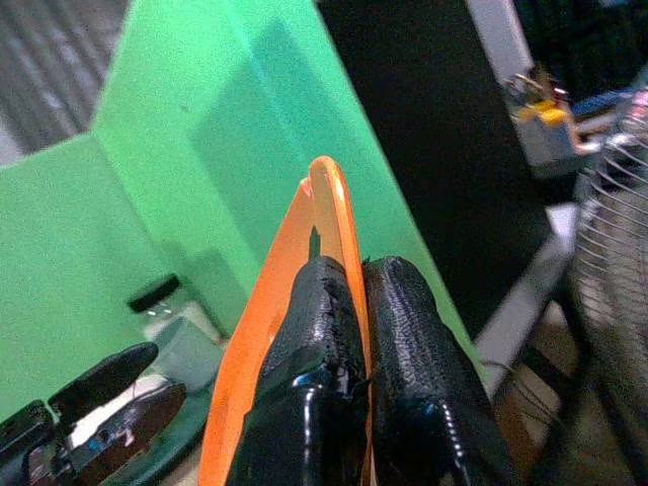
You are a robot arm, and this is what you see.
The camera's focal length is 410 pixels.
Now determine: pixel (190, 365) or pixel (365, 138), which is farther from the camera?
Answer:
Pixel (190, 365), I'd say.
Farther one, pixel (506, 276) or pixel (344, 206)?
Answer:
Pixel (506, 276) sits farther back.
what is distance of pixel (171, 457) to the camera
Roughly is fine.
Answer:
About 44 cm from the camera.
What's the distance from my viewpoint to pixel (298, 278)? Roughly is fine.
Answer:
Roughly 8 cm.
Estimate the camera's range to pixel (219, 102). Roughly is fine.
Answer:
Around 40 cm.
